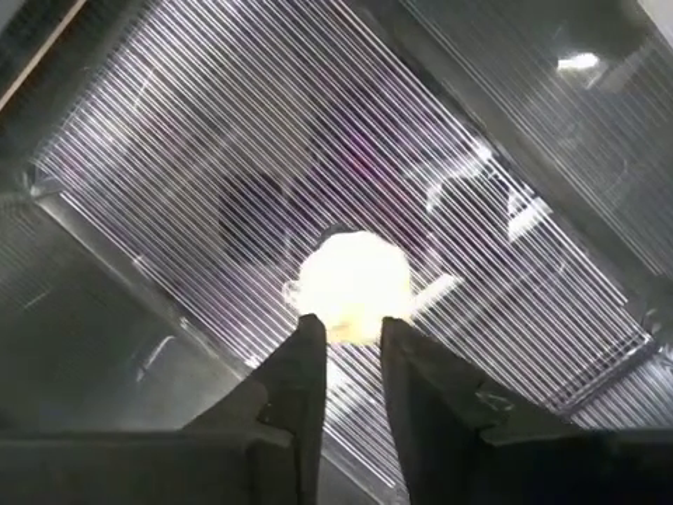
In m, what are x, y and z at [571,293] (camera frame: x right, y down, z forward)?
(0.085, 0.015, 0.169)

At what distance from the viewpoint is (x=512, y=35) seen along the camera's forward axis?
0.151m

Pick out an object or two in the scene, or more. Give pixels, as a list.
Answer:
- white garlic (354, 285)

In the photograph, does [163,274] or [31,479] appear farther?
[163,274]

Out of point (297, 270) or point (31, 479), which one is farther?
point (297, 270)

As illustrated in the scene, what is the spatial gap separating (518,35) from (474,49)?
0.57 inches

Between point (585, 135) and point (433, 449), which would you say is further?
point (585, 135)

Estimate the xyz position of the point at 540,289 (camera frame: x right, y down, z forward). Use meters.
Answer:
(0.074, 0.014, 0.169)

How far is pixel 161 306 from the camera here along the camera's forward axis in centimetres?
17.7

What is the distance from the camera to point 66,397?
18.9cm

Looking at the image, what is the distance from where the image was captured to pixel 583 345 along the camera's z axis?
6.84 inches

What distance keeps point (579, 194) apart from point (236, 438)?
0.161m

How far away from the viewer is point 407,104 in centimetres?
15.5

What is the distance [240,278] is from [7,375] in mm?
115

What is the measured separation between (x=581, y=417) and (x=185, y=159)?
182 millimetres

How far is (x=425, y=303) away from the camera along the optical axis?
0.563 feet

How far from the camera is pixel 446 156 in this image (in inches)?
6.26

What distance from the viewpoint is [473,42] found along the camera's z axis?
15.1 centimetres
